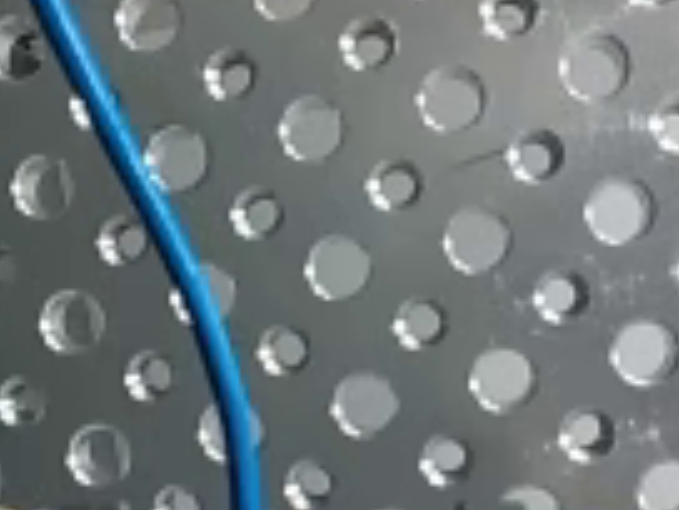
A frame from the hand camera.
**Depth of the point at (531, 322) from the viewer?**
21.5 centimetres

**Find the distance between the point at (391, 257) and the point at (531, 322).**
2.2 centimetres

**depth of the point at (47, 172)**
22.1 centimetres

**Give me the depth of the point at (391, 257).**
21.6 centimetres

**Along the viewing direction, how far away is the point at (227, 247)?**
21.8 centimetres

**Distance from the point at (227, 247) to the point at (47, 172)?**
2.9 centimetres

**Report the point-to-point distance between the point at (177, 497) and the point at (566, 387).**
5.9 centimetres

